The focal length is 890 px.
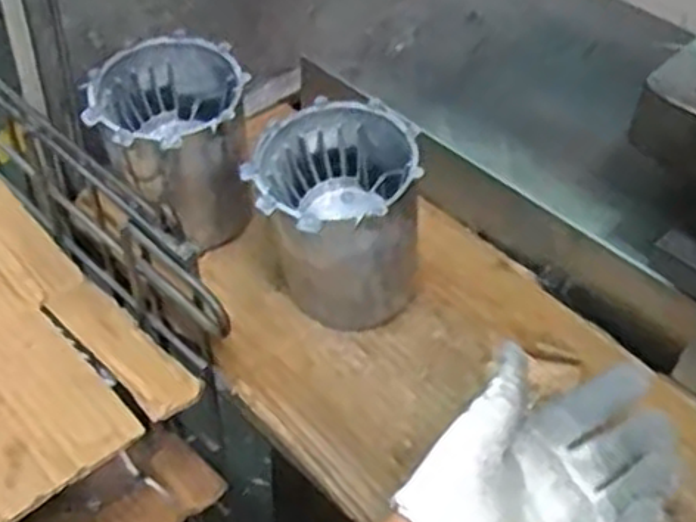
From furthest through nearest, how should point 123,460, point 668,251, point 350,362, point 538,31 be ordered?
point 538,31
point 123,460
point 350,362
point 668,251

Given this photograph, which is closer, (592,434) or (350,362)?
(592,434)

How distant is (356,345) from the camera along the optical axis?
1.826 ft

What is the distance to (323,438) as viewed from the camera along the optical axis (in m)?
0.508

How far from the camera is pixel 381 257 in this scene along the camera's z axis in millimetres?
514

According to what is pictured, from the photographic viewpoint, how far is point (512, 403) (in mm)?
463

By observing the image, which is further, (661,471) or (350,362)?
(350,362)

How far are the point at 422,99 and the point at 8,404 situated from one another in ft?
1.143

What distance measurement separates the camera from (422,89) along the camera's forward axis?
2.158 feet

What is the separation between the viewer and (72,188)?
0.629 metres

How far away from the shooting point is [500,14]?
72.8 cm

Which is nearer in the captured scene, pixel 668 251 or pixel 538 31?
pixel 668 251

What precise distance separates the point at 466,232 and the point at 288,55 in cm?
25.2

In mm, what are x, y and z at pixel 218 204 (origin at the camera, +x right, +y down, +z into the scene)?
(-84, -37, 575)

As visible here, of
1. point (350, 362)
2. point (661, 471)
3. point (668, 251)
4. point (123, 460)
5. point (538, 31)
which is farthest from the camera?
point (538, 31)

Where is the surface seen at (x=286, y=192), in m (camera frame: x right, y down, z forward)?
(-0.038, -0.042, 0.546)

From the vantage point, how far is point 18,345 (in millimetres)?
547

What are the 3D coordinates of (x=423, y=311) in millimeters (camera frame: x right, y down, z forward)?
(49, 33, 581)

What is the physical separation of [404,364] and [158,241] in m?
0.169

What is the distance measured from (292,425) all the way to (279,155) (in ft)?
0.523

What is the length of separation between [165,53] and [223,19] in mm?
133

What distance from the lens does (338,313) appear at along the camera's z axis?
55.3 centimetres

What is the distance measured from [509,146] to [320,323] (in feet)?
0.601
